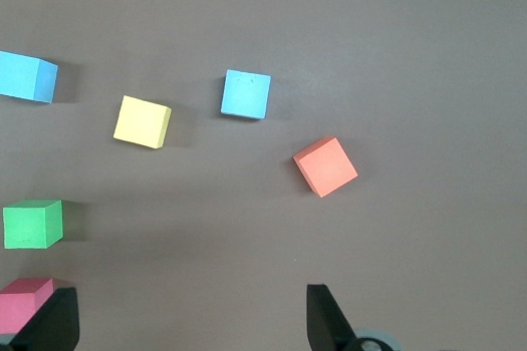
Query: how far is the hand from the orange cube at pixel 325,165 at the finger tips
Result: roughly 0.407 metres
